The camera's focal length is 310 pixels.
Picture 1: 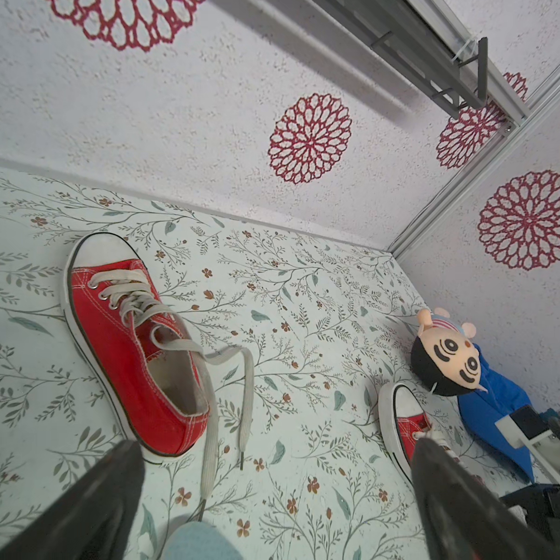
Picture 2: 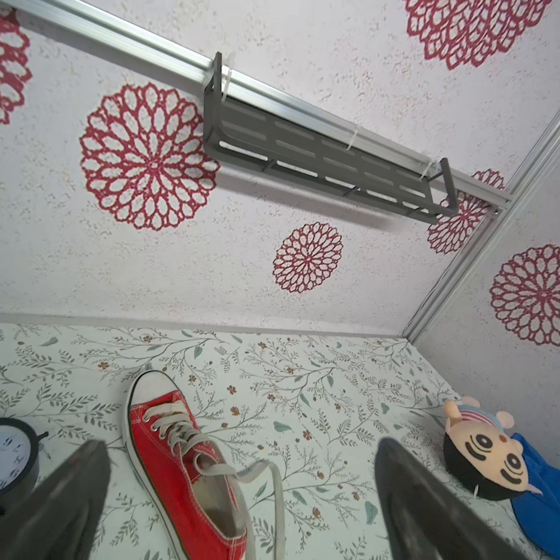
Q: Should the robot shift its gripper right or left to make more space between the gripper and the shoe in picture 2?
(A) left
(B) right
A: B
